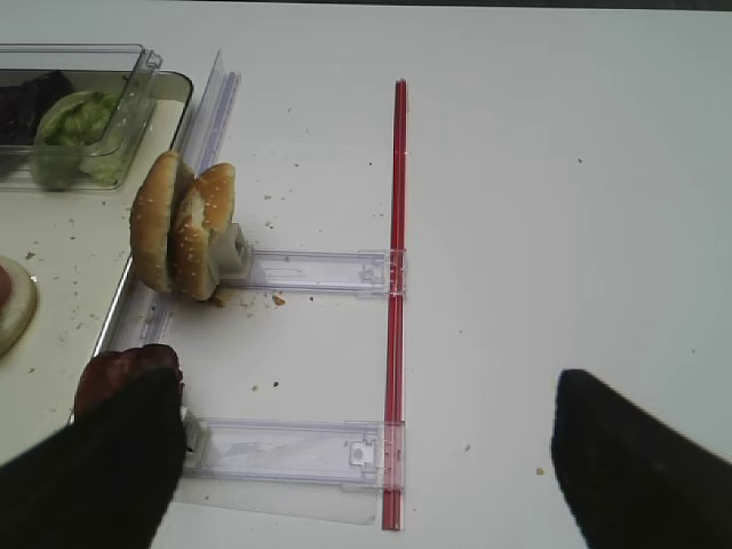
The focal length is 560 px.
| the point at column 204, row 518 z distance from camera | 31 cm |
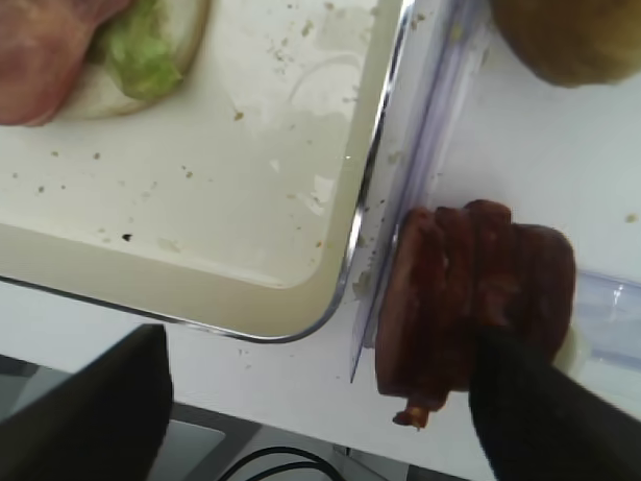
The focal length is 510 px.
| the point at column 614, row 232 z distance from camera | 18 cm |
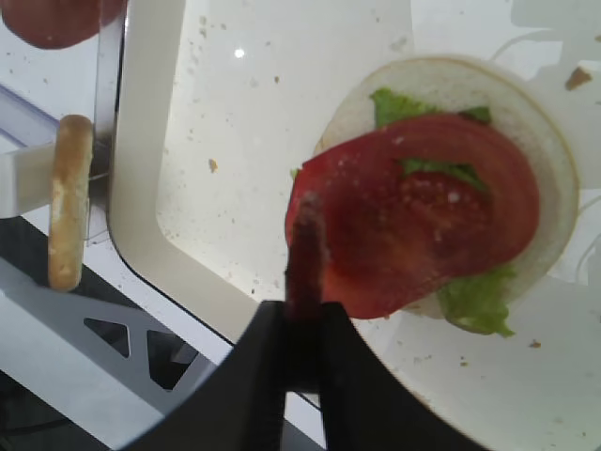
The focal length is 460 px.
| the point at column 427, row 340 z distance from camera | 20 cm |
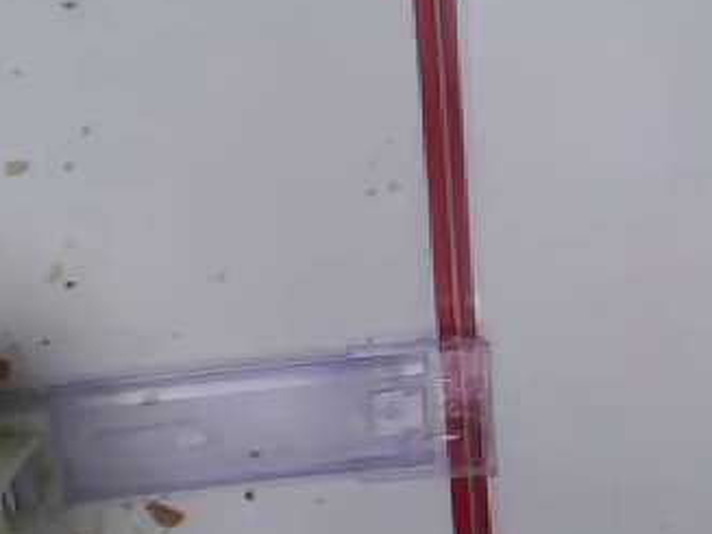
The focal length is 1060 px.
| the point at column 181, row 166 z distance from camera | 27 cm |
